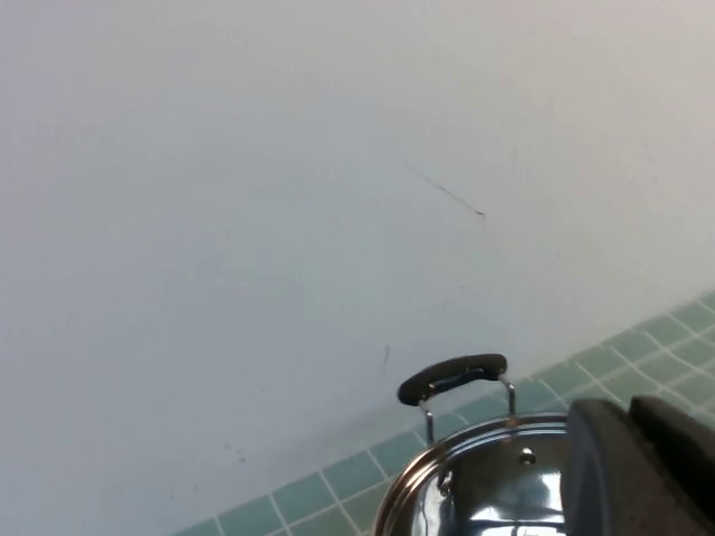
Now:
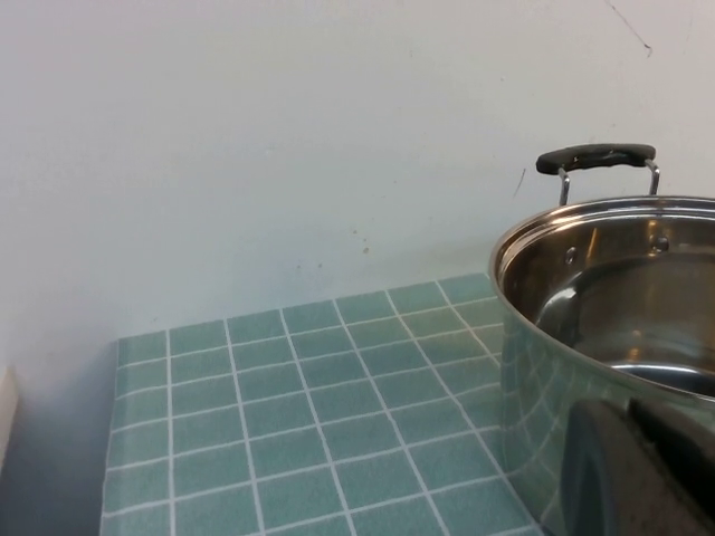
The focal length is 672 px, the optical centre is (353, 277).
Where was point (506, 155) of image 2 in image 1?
[370, 339]
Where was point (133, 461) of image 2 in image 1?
out of view
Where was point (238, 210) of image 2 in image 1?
[96, 461]
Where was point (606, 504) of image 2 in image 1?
on the gripper
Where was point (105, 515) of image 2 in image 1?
out of view
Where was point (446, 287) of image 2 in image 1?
[331, 478]
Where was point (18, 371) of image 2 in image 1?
out of view
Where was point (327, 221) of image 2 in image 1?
[197, 445]
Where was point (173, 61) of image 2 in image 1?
out of view
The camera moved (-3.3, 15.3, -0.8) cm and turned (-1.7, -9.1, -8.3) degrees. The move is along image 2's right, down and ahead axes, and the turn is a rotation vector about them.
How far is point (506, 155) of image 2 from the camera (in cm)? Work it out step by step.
Match in image 1: (370, 339)
Lens distortion: small
With the camera's turn undone = (370, 339) rotated by (1.7, 9.1, 8.3) degrees = (470, 329)
Shift in y = 329 − 155 = 174 px
Pixels from centre = 329 − 277 = 52 px
Depth = (focal length × move down − pixels from centre × move ahead) ÷ shift = (672 × 15.3 − 52 × (-0.8)) ÷ 174 = (10281.6 − (-41.6)) ÷ 174 = 10323.2 ÷ 174 = 59.3 cm
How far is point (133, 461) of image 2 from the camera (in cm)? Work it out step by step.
Match in image 1: out of view, so can't triangulate
Depth by eye ≈ 42.8 cm
